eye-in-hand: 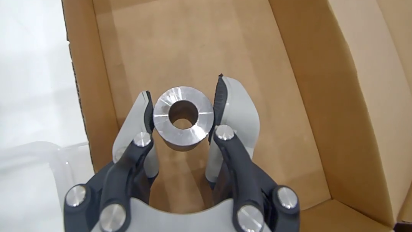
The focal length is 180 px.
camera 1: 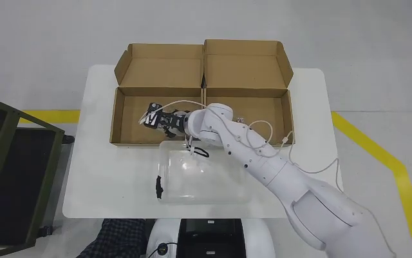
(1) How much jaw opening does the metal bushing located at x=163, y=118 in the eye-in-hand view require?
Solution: About 37 millimetres across.
